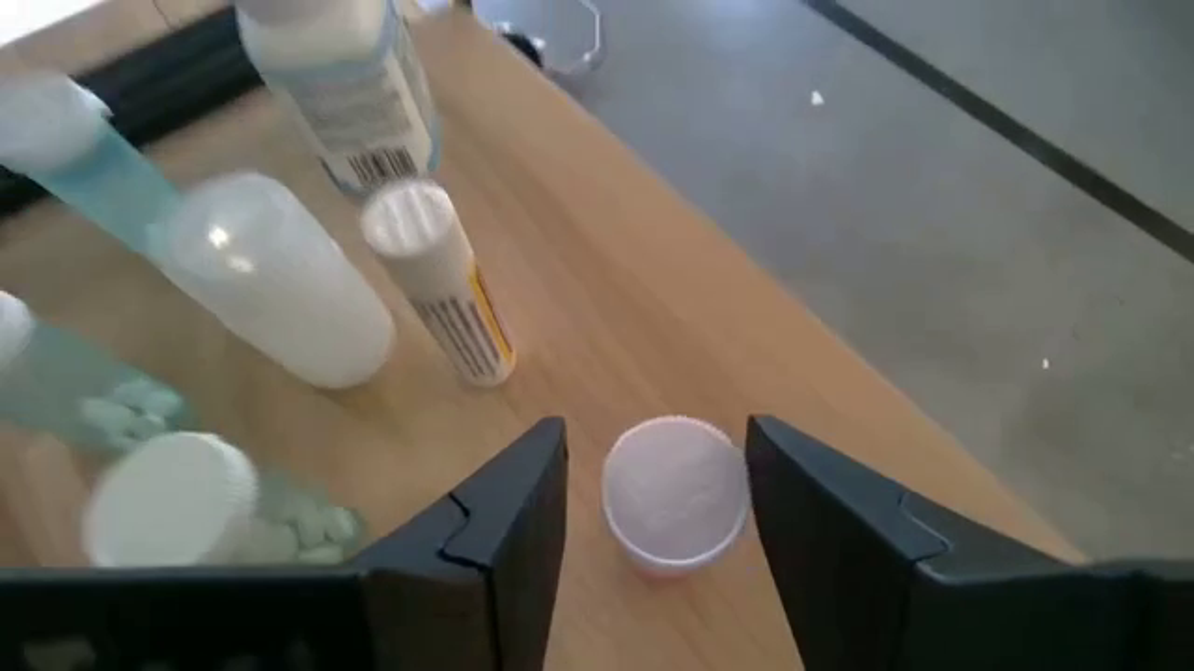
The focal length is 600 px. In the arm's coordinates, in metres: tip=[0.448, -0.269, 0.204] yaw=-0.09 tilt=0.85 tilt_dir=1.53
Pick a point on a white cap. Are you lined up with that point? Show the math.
White cap: pixel (674, 489)
Going straight down, the gripper lands at: (667, 438)
Offset right in the picture: about 0.001 m
Offset up in the picture: about -0.009 m
Picture right, in the arm's axes = (cos(yaw), sin(yaw)) = (cos(-0.09), sin(-0.09)) = (0.996, -0.090)
Picture up, in the arm's axes = (-sin(yaw), cos(yaw)) = (0.090, 0.996)
Move = offset right * picture right + offset up * picture up = 0.001 * (0.996, -0.090) + (-0.009) * (0.090, 0.996) = (0.000, -0.009) m
New position = tip + move = (0.448, -0.269) + (0.000, -0.009) = (0.448, -0.278) m
Length of the move = sqrt(0.000^2 + (-0.009)^2) = 0.009 m
Lined up (within 0.02 m)? 0.009 < 0.02, so yes
